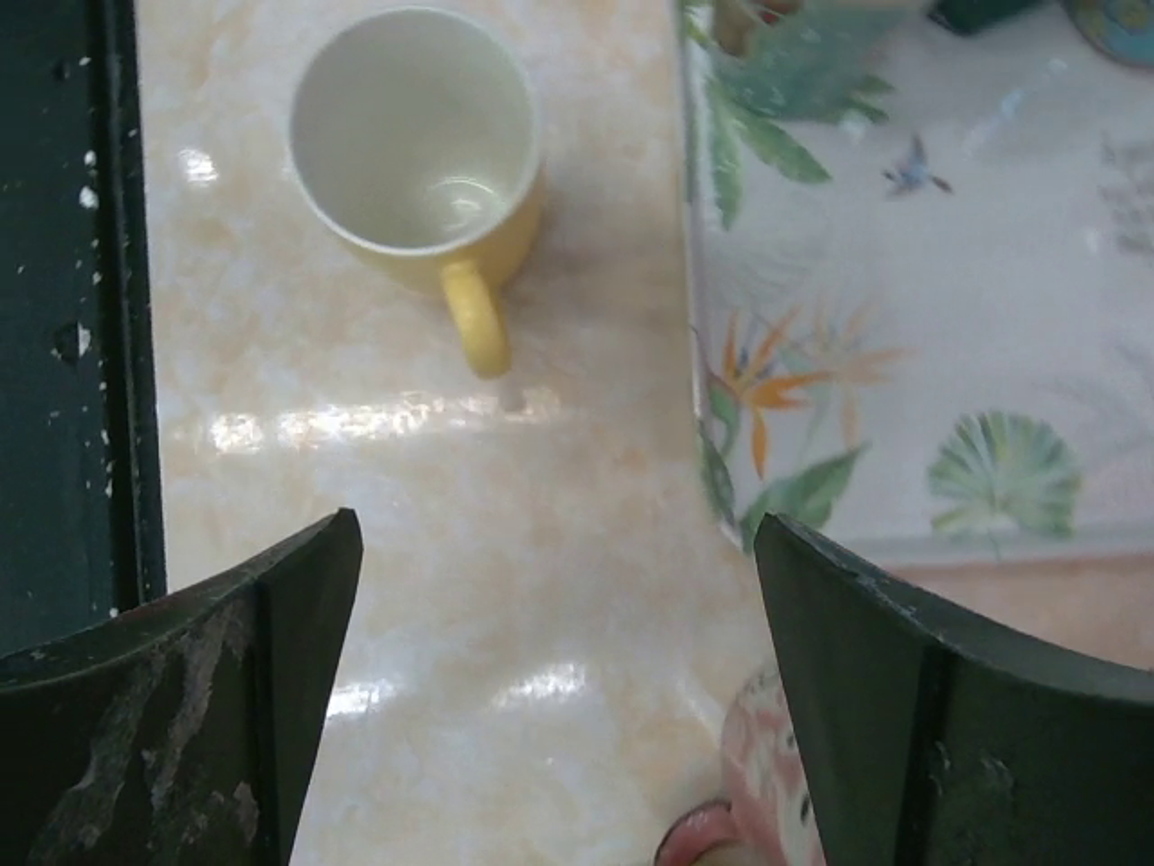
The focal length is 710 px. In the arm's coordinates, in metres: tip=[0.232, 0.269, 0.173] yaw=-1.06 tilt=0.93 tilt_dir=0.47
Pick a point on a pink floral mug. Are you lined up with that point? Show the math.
Pink floral mug: at (765, 792)
Going straight down, the gripper lands at: (539, 506)
Offset right in the image: about 0.080 m
Offset up in the image: about -0.099 m
Image right, in the arm's axes = (cos(yaw), sin(yaw)) = (cos(-1.06), sin(-1.06)) = (0.489, -0.872)
Image up, in the arm's axes = (-sin(yaw), cos(yaw)) = (0.872, 0.489)
Move = offset right * image right + offset up * image up = 0.080 * (0.489, -0.872) + (-0.099) * (0.872, 0.489) = (-0.047, -0.118) m
New position = tip + move = (0.232, 0.269) + (-0.047, -0.118) = (0.185, 0.151) m
Distance to move = sqrt((-0.047)^2 + (-0.118)^2) = 0.127 m
Lined up (within 0.02 m)? 0.127 >= 0.02, so no
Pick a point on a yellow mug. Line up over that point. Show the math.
Yellow mug: at (421, 136)
Going straight down, the gripper lands at: (539, 506)
Offset right in the image: about -0.050 m
Offset up in the image: about 0.147 m
Image right, in the arm's axes = (cos(yaw), sin(yaw)) = (cos(-1.06), sin(-1.06)) = (0.489, -0.872)
Image up, in the arm's axes = (-sin(yaw), cos(yaw)) = (0.872, 0.489)
Move = offset right * image right + offset up * image up = -0.050 * (0.489, -0.872) + 0.147 * (0.872, 0.489) = (0.104, 0.115) m
New position = tip + move = (0.232, 0.269) + (0.104, 0.115) = (0.336, 0.384) m
Distance to move = sqrt(0.104^2 + 0.115^2) = 0.155 m
Already lined up (within 0.02 m)? 0.155 >= 0.02, so no
